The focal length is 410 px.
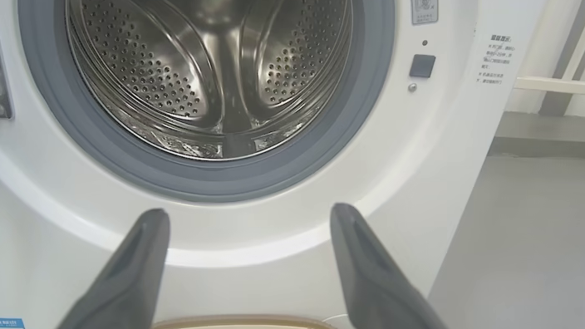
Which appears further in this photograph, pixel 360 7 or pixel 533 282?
pixel 533 282

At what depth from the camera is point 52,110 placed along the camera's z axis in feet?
1.214

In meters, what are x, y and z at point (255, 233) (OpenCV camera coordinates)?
(-0.044, 0.082, 0.480)

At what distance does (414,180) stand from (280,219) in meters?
0.156

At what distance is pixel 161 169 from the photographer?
0.426m

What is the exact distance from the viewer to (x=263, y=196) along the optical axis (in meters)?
0.462

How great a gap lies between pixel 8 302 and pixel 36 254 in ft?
0.287

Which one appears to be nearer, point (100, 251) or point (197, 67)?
point (100, 251)

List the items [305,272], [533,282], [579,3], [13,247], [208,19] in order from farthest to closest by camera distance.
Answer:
[579,3] > [533,282] > [208,19] > [305,272] > [13,247]

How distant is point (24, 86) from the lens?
35.6cm

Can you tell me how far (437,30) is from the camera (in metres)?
0.404

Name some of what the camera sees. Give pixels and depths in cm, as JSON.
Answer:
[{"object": "drum", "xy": [210, 21], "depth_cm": 69.5}]

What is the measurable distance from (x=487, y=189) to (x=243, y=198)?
0.959 metres

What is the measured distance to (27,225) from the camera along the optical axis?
1.318 ft

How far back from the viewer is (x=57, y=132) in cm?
38.2

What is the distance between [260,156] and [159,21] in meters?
0.376

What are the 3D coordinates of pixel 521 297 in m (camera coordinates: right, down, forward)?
(0.453, 0.266, 0.829)

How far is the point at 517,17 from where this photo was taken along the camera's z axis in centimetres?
39.6
